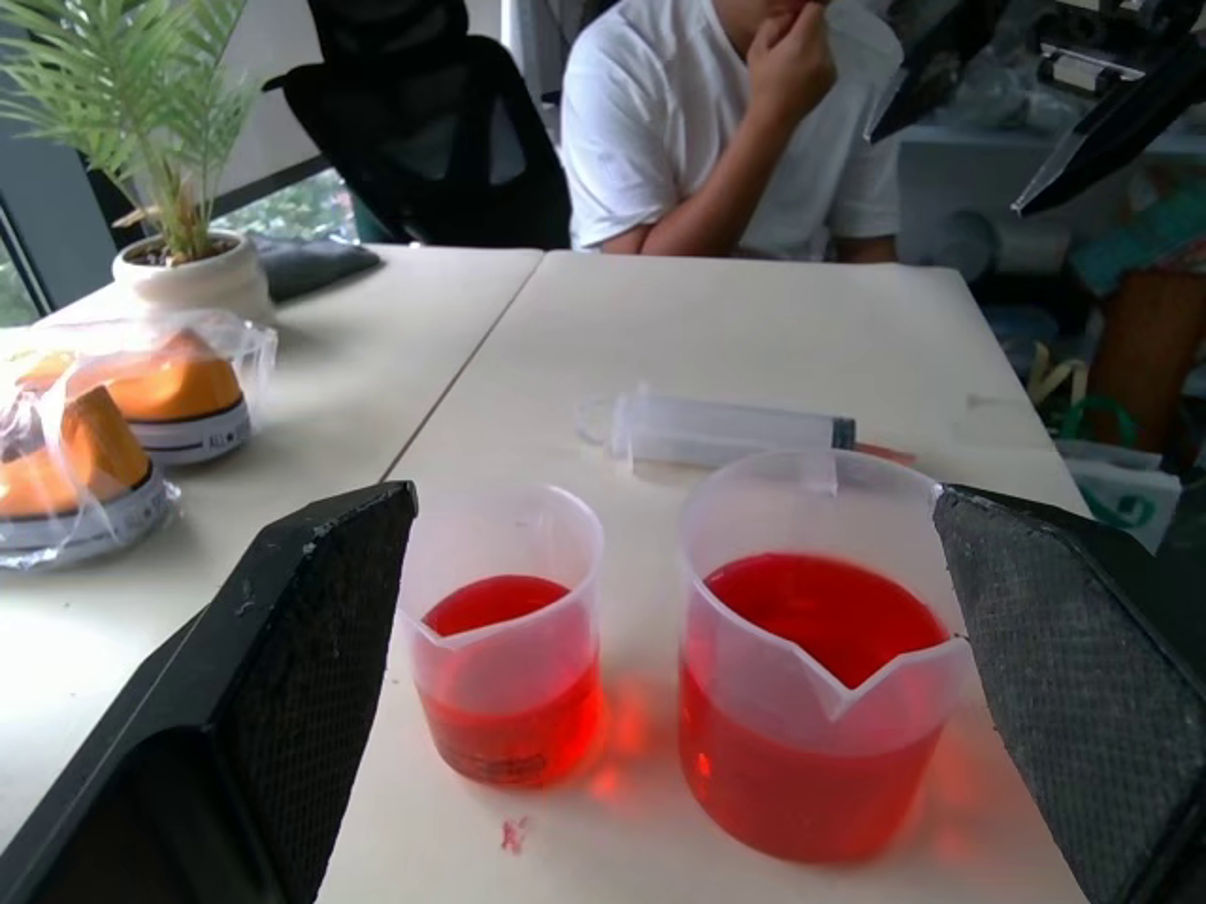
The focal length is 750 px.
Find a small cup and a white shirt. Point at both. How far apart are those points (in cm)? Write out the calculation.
Small cup: pixel (500, 573), depth ~ 28.2 cm
White shirt: pixel (654, 93), depth ~ 86.3 cm
Offset in the image plane ~ 48.4 cm
Depth offset = 86.3 - 28.2 = 58.1 cm
Distance = sqrt(offset in the image plane**2 + depth offset**2) = sqrt(48.4**2 + 58.1**2) = 75.6 cm
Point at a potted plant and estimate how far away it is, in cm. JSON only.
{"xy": [119, 80], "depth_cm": 43.5}
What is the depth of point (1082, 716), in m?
0.070
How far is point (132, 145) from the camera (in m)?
0.461
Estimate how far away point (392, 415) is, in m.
0.480
